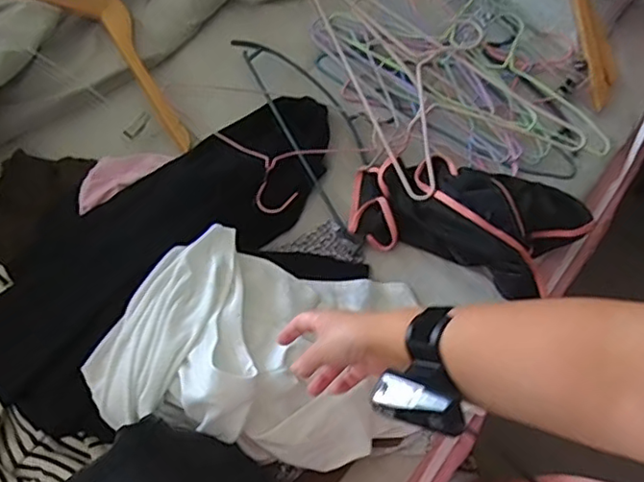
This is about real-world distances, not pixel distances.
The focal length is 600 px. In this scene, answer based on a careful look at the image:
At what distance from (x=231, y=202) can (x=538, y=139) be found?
465 millimetres

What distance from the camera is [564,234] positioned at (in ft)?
2.680

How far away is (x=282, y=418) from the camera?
2.204 feet

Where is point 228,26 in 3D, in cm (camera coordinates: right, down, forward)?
(-15.9, -36.5, 101.1)

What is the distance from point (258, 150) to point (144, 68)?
22.7cm

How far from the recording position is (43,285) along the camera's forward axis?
77.6 centimetres

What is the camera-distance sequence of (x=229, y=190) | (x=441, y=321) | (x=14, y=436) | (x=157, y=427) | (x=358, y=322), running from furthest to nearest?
1. (x=229, y=190)
2. (x=14, y=436)
3. (x=157, y=427)
4. (x=358, y=322)
5. (x=441, y=321)

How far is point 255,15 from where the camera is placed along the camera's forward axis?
102.8 centimetres

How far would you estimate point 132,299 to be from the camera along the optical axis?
2.348 feet

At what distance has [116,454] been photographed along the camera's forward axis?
1.962ft

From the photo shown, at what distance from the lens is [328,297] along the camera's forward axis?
0.771 meters

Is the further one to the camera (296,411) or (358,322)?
(296,411)

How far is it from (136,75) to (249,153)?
0.226 metres

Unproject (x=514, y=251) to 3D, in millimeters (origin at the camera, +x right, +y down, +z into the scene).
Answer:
(256, 13, 792)

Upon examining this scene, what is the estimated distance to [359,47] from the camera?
960mm

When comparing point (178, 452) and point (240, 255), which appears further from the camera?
point (240, 255)

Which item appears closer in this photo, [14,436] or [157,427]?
[157,427]

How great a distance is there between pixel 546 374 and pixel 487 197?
45.5cm

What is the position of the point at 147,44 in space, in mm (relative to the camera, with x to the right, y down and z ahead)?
(-278, -313, 949)

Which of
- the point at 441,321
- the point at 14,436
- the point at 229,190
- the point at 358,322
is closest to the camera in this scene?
the point at 441,321

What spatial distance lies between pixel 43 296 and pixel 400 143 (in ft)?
1.759

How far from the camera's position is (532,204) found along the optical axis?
0.817 m

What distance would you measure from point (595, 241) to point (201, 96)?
0.634 m
